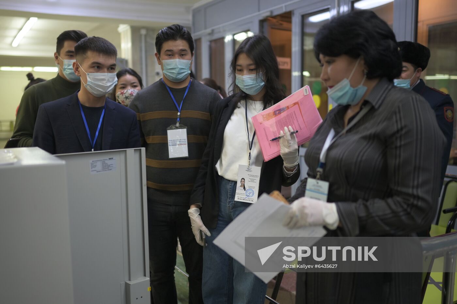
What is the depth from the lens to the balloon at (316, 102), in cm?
468.0
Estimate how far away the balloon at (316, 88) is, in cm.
468.8
